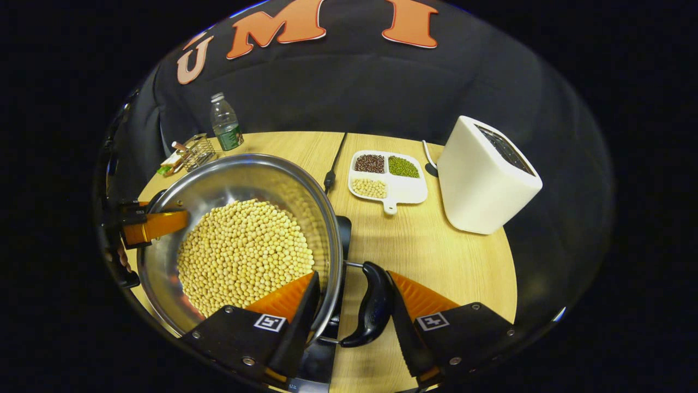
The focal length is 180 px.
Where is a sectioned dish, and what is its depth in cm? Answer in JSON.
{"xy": [388, 177], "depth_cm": 34.2}
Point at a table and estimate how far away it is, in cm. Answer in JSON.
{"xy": [436, 262], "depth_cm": 23.4}
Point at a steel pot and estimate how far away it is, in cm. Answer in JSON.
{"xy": [240, 180], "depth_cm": 19.8}
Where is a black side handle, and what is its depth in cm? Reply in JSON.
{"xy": [371, 305], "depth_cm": 9.7}
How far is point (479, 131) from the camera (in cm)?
22.0
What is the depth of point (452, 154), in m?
0.30
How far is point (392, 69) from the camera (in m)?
0.35
